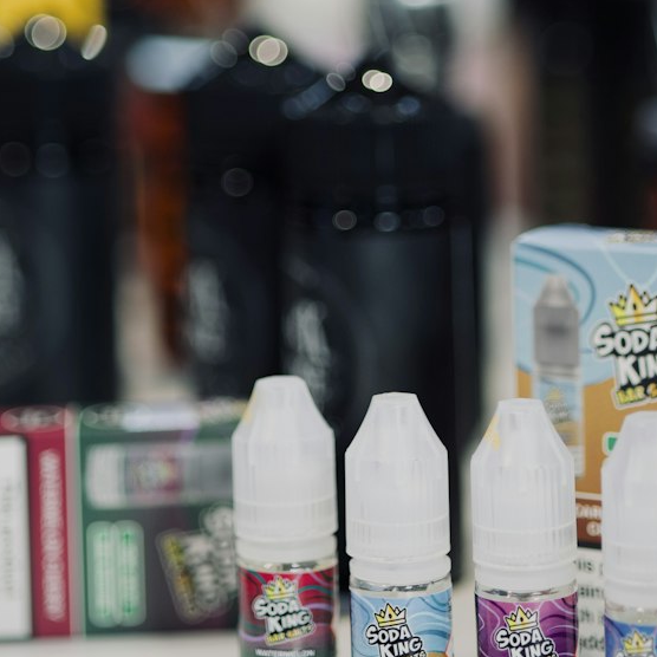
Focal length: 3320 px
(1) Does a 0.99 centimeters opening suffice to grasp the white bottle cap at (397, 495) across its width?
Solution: No.
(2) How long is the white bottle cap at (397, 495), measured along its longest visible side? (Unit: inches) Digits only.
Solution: 1.5
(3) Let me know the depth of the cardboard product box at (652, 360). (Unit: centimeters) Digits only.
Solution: 68.4
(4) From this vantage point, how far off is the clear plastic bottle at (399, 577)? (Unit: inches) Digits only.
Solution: 26.1
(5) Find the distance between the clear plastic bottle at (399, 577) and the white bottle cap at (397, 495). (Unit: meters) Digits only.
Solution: 0.016
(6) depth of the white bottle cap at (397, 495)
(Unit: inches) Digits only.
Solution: 26.1
